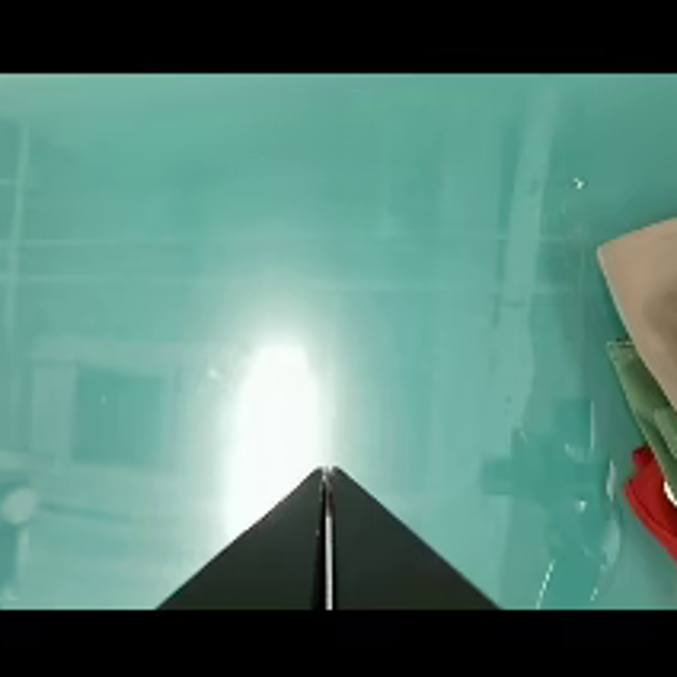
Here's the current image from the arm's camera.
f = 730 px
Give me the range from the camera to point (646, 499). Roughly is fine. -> About 390 mm from the camera.
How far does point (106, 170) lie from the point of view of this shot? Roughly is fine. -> I'd estimate 504 mm.
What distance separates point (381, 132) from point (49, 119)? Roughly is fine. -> About 239 mm apart.
